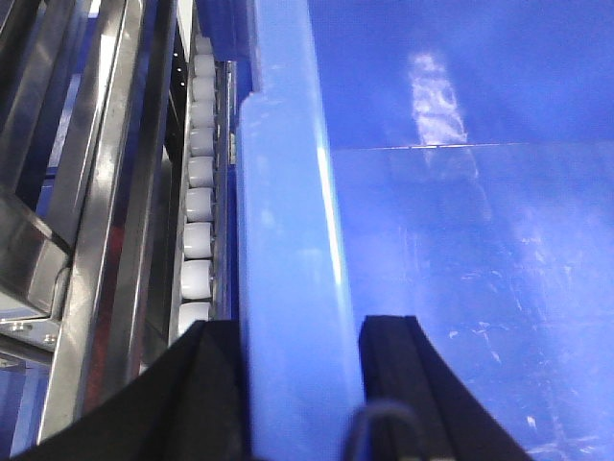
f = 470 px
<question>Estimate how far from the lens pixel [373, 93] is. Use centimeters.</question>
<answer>approximately 28.1 cm</answer>
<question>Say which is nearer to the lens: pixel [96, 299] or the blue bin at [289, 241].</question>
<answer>the blue bin at [289, 241]</answer>
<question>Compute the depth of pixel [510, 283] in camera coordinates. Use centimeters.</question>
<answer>approximately 28.7 cm</answer>
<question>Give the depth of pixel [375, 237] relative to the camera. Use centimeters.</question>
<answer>approximately 29.6 cm</answer>
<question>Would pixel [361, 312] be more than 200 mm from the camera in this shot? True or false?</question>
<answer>true</answer>
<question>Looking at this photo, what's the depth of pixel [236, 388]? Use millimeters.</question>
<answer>approximately 84 mm</answer>
